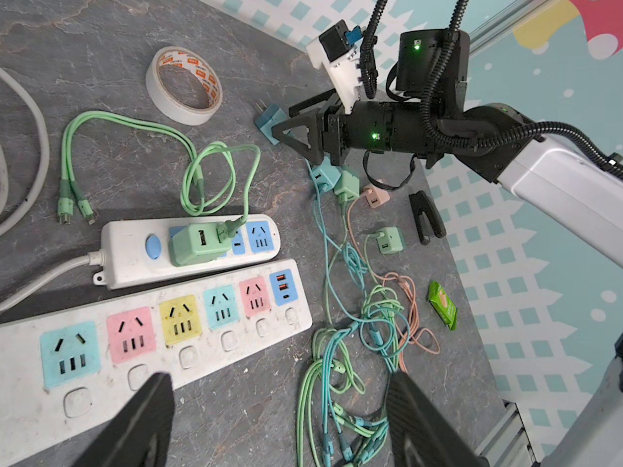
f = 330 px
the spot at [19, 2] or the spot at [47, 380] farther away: The spot at [19, 2]
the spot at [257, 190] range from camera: 17.0 inches
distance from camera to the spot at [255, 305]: 13.5 inches
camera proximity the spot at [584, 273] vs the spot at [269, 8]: The spot at [269, 8]
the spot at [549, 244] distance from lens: 28.7 inches
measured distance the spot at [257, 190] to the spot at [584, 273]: 25.6 inches
